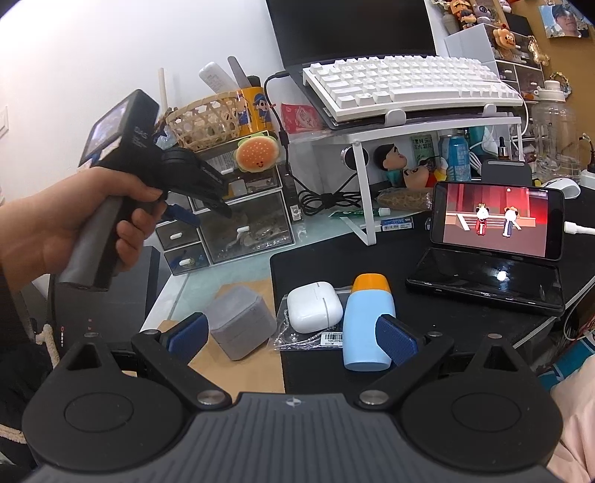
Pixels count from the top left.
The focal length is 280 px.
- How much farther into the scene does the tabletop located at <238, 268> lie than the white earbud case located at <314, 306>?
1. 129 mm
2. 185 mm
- 2. 185 mm
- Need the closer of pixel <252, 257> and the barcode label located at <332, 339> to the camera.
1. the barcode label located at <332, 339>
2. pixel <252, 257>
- 1. the barcode label located at <332, 339>
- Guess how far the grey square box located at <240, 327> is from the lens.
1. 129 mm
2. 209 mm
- 2. 209 mm
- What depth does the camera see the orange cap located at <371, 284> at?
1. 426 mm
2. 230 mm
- 2. 230 mm
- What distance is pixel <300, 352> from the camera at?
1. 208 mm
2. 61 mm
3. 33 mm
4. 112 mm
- 1. 208 mm
